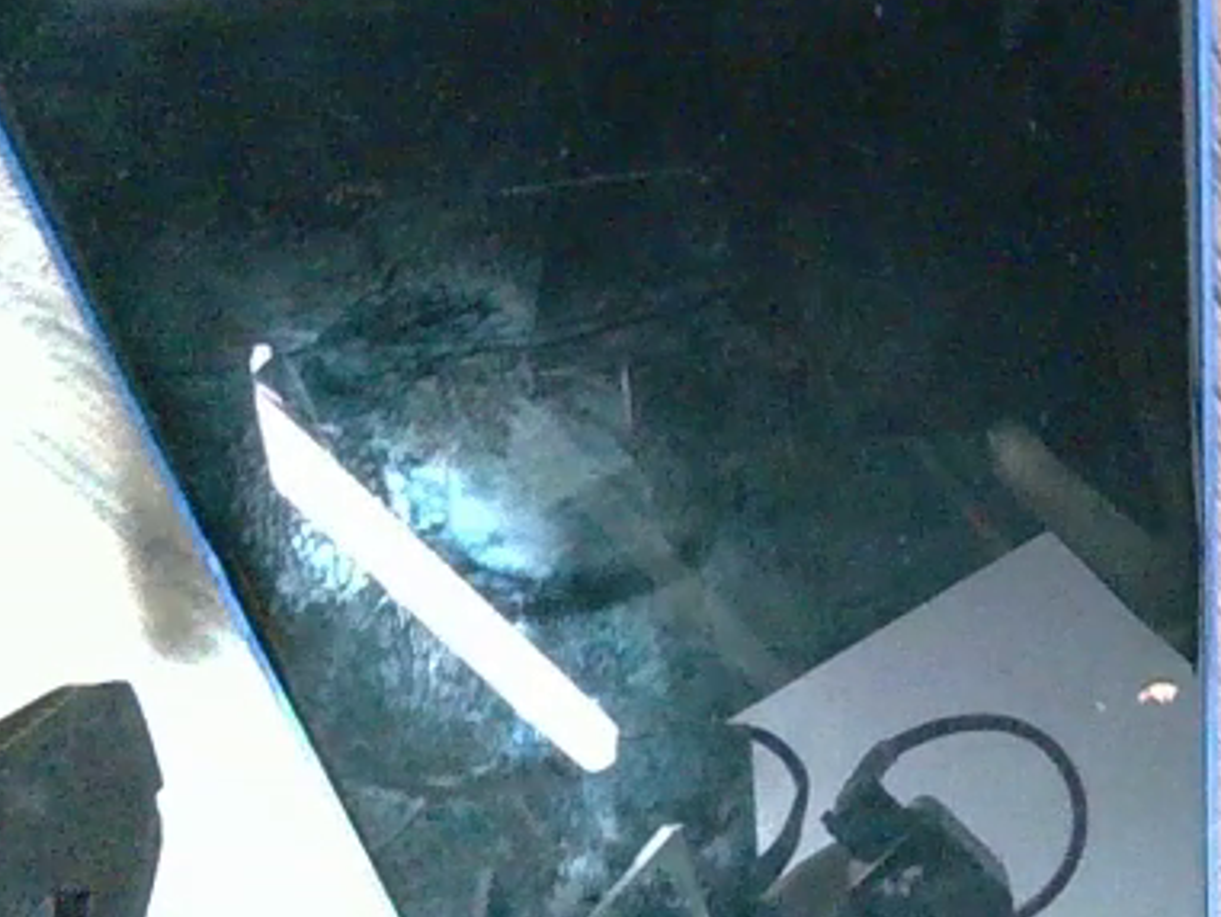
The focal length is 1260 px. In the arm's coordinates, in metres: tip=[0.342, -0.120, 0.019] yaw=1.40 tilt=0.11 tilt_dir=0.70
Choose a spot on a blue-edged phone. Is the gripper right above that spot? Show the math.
Blue-edged phone: pixel (642, 158)
Going straight down, the gripper lands at: (715, 662)
Gap right in the image ~ -0.005 m
Gap up in the image ~ 0.046 m
Image right, in the arm's axes = (cos(yaw), sin(yaw)) = (cos(1.40), sin(1.40)) = (0.170, 0.985)
Image up, in the arm's axes = (-sin(yaw), cos(yaw)) = (-0.985, 0.170)
Move = gap right * image right + gap up * image up = -0.005 * (0.170, 0.985) + 0.046 * (-0.985, 0.170) = (-0.046, 0.003) m
Target = tip + move = (0.342, -0.120) + (-0.046, 0.003) = (0.296, -0.117) m
Length of the move = sqrt((-0.046)**2 + 0.003**2) = 0.046 m
Lined up (within 0.02 m)? 0.046 >= 0.02, so no
